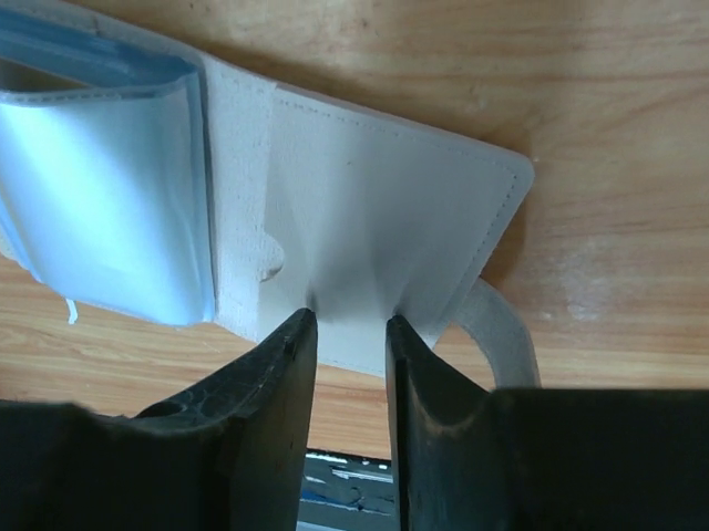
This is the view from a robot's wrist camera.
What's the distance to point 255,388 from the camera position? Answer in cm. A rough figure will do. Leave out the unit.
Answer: 9
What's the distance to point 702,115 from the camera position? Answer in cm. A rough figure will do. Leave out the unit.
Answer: 9
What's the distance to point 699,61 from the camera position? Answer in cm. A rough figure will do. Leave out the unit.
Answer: 8
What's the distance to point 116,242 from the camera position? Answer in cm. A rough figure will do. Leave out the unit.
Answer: 13
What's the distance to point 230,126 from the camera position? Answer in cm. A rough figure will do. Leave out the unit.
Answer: 11
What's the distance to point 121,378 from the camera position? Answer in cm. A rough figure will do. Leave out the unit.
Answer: 25
